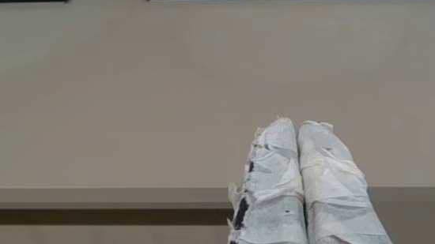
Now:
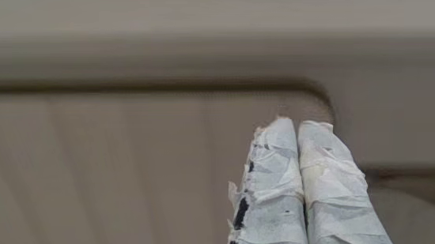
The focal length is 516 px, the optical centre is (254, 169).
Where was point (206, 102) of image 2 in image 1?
[217, 230]
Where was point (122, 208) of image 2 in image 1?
out of view
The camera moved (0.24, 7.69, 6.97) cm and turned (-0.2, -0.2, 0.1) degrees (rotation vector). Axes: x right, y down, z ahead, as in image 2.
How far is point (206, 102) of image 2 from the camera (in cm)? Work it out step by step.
Same point in image 1: (217, 230)
Lens distortion: small
Without the rotation = (217, 230) rotated by (0.2, 0.2, -0.1) degrees = (219, 228)
Parallax in y = 228 - 102 = 126 px
Pixels from centre = 228 - 169 = 59 px
Depth = (focal length * move down - pixels from centre * move ahead) / parallax = (516 * 7.69 - 59 * 6.97) / 126 = (3968.04 - 411.23) / 126 = 3556.81 / 126 = 28.2 cm
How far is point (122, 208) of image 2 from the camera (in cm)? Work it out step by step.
Same point in image 1: out of view, so can't triangulate
Estimated depth ~ 33.7 cm
